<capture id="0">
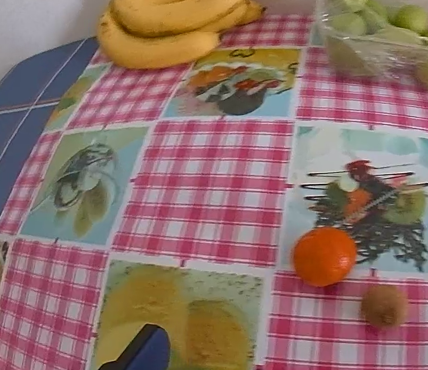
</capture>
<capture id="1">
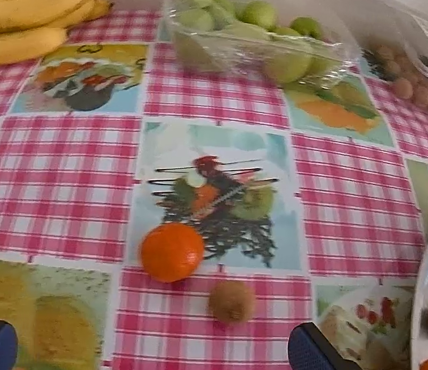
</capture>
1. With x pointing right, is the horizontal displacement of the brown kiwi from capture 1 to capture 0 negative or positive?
positive
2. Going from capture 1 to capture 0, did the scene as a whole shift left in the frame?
no
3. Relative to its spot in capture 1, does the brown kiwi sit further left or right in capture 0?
right
